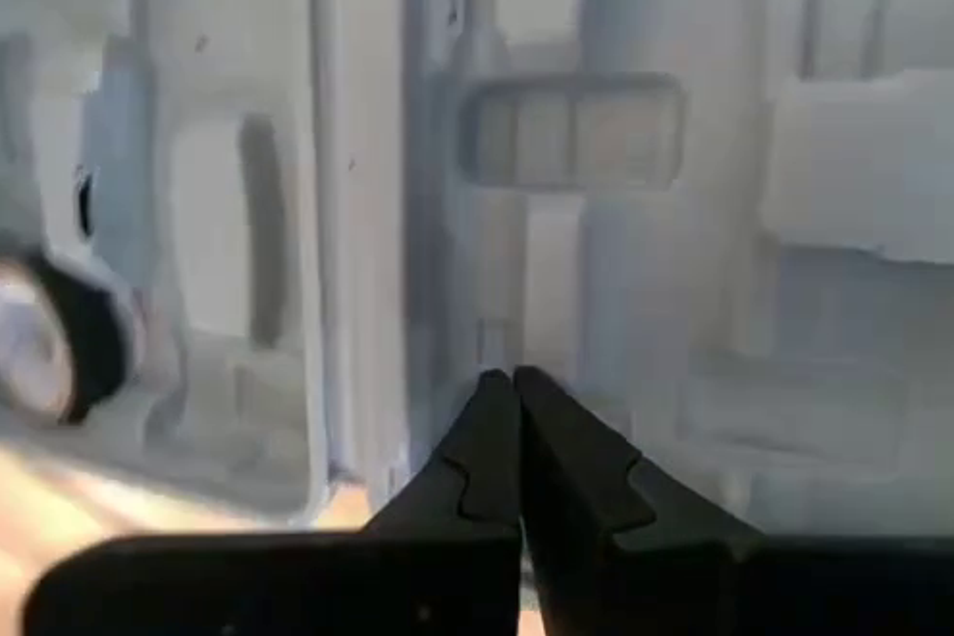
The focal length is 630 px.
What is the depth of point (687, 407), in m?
0.105
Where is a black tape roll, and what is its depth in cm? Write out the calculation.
Location: (51, 332)
Opposite edges: (51, 265), (51, 421)
Size in pixels = 421 - 265 = 156 px
Real size ≈ 3.7 cm
Distance from the camera = focal length · real size / size in pixels = 630 · 3.7 / 156 = 14.9 cm
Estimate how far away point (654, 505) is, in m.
0.061
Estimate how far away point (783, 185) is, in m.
0.093
